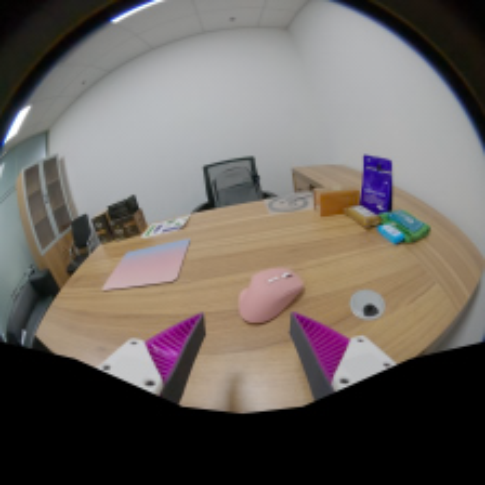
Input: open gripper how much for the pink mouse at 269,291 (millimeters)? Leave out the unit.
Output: 73
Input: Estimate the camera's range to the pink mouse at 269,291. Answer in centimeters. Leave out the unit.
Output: 29.3
